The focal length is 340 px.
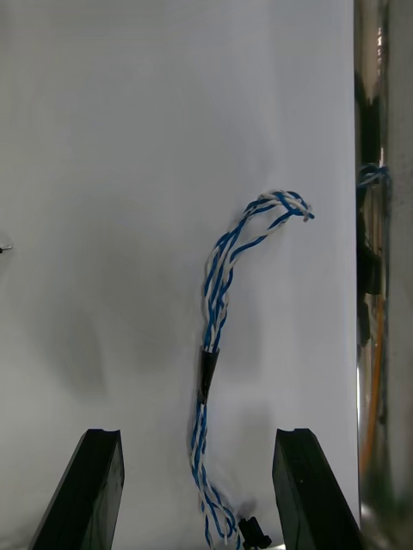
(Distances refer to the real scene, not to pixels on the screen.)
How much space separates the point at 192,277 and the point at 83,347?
0.043 meters

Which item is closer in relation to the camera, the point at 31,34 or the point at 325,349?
the point at 31,34

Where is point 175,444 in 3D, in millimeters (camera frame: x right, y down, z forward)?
(-9, 65, 129)

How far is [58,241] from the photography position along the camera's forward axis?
10.2 cm

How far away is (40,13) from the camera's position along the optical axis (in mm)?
85

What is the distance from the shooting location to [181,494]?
0.447ft

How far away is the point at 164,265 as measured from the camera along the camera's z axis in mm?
108

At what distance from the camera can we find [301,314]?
0.386 feet

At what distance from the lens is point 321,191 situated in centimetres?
10.6

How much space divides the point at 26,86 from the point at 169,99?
0.038m

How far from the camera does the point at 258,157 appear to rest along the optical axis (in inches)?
3.96

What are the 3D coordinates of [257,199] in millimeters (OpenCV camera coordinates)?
(18, -23, 104)

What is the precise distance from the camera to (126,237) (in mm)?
104

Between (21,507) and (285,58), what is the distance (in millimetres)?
181

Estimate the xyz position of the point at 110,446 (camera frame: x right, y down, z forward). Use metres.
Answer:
(-0.025, 0.048, 0.095)

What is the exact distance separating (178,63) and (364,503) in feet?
0.595

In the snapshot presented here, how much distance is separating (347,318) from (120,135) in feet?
0.315

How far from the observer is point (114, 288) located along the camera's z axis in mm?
108

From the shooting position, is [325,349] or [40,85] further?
[325,349]

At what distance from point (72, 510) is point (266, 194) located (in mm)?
97

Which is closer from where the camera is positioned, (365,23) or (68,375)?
(365,23)
